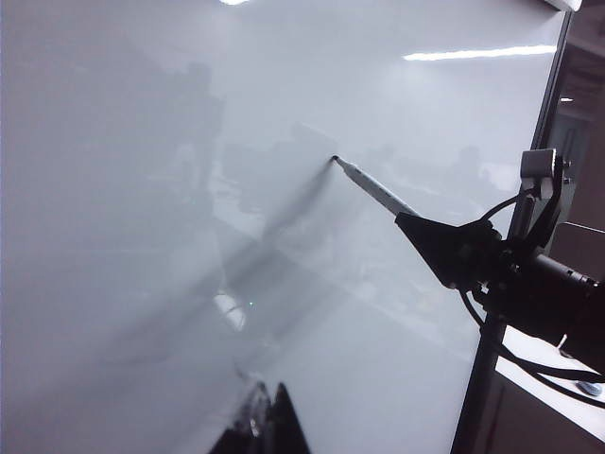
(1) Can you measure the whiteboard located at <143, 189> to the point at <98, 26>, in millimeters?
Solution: 113
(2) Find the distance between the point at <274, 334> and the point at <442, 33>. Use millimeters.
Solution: 361
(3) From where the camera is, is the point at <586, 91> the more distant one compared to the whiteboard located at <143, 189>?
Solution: yes
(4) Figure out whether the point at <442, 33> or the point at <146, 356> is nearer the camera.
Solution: point at <146, 356>
